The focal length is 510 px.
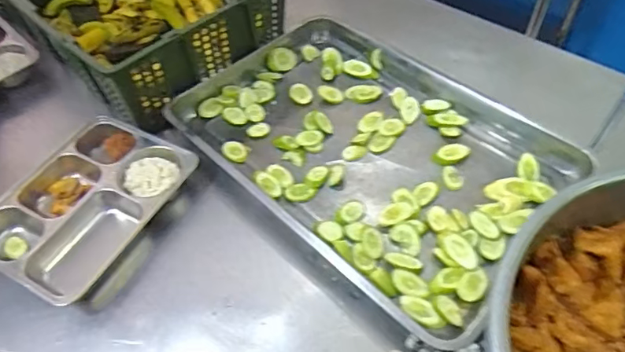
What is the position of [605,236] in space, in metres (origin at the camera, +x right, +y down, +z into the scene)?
(0.344, 0.072, 0.596)

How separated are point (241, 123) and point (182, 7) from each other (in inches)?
14.74

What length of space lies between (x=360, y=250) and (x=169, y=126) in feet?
1.282

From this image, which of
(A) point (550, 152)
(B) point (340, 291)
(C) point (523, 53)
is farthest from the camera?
(C) point (523, 53)

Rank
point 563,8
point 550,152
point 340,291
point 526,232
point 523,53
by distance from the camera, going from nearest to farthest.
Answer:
1. point 526,232
2. point 340,291
3. point 550,152
4. point 523,53
5. point 563,8

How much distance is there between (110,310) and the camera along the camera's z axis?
678 millimetres

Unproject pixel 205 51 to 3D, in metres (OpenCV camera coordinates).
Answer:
(-0.183, -0.213, 0.862)

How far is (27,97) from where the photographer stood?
3.191 ft

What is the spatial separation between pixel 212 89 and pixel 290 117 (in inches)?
5.75

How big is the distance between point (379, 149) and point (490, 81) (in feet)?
1.018

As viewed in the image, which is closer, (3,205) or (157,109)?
(3,205)

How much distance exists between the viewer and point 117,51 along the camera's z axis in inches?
38.90

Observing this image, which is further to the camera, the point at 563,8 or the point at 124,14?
the point at 563,8

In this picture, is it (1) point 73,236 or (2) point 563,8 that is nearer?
(1) point 73,236

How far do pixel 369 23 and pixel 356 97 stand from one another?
1.277ft

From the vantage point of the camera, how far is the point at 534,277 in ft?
1.891

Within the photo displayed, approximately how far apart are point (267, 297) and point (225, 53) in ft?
1.434

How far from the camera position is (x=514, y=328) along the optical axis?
0.555m

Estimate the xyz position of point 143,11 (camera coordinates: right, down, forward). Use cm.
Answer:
(-34.8, -34.0, 104.1)

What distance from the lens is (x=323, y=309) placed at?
0.670m

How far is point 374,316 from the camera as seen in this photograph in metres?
0.665

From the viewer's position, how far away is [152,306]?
680mm

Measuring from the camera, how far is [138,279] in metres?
0.713
